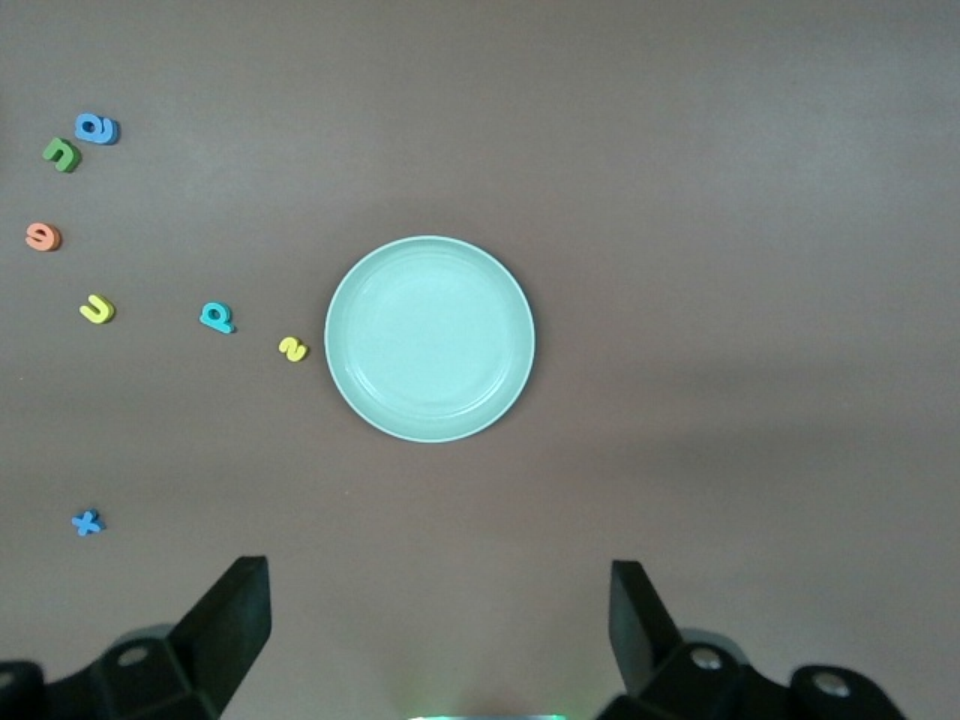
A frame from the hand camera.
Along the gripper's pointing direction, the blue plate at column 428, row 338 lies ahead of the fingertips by 41.0 centimeters.
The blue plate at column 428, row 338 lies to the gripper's left.
